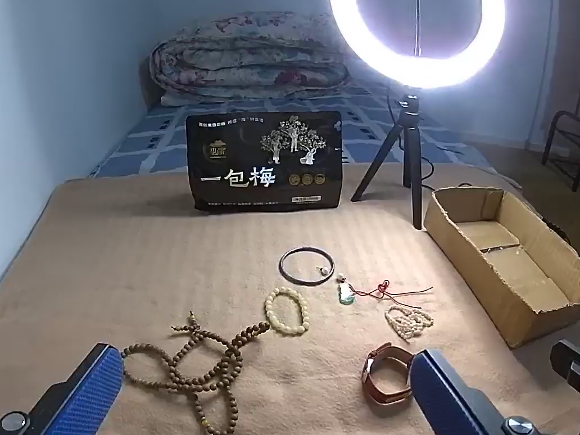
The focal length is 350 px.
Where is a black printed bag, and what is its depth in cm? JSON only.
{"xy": [264, 161], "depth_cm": 50.9}
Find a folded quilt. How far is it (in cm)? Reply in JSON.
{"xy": [250, 59], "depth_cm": 105.9}
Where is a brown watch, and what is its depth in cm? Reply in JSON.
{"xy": [386, 383], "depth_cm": 30.3}
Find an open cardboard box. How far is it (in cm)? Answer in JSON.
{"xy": [537, 315], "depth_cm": 26.9}
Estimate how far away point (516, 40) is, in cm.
130.8
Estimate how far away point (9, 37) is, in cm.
39.1
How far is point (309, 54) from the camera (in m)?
1.05
